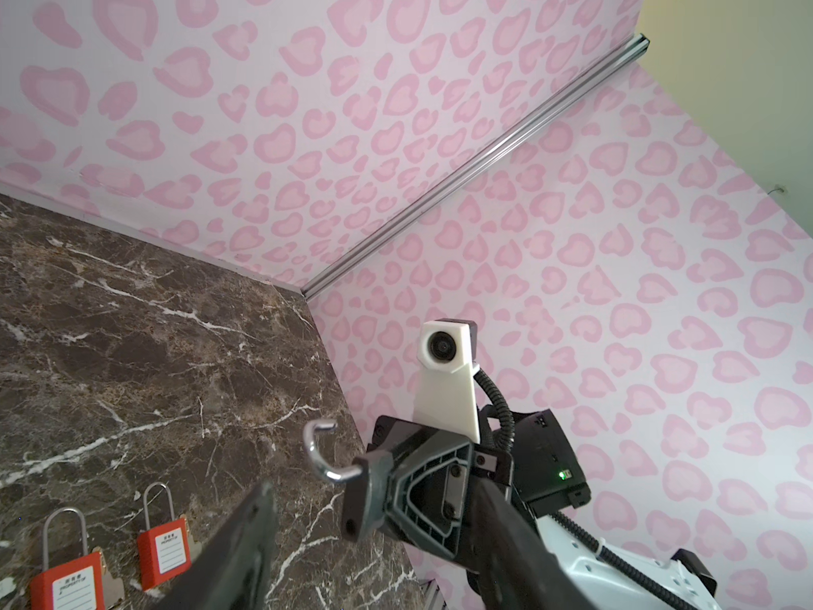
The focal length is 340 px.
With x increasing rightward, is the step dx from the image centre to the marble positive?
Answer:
no
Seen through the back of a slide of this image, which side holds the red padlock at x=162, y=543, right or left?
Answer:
right
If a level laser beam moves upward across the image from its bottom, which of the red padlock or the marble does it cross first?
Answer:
the red padlock
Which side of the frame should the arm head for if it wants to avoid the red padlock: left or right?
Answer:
right
